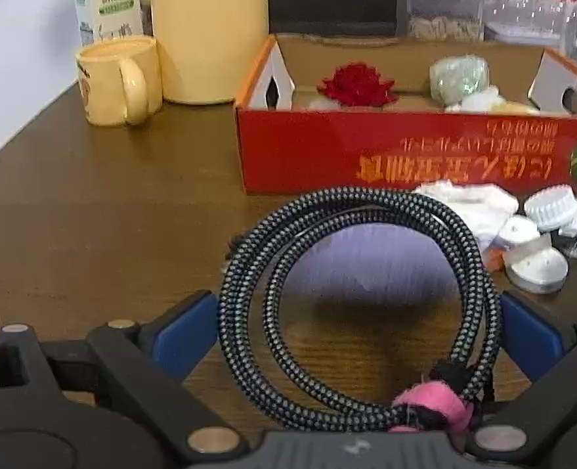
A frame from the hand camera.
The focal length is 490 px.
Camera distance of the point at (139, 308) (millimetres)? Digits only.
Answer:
287
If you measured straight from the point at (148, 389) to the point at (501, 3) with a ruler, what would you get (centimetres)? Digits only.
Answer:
76.2
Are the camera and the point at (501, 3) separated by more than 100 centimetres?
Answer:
no
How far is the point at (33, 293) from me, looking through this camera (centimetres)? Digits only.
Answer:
29.8
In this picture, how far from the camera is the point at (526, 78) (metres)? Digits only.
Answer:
0.522
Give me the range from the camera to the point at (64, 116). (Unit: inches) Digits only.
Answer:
21.7
